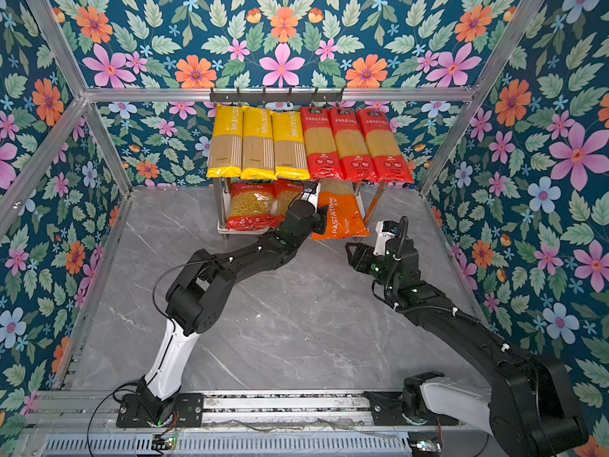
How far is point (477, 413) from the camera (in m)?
0.508
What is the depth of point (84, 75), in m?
0.922
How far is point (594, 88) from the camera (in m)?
0.630
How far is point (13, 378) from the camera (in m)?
0.724
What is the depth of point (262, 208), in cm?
104.2
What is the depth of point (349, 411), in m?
0.768
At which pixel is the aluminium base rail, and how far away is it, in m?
(350, 412), 0.765 m
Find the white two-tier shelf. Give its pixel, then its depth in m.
(222, 228), 1.030 m
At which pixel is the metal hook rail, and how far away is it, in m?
(290, 97), 0.933 m
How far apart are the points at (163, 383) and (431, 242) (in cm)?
94.4
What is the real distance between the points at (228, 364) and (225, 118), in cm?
67.9
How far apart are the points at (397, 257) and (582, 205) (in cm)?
41.5
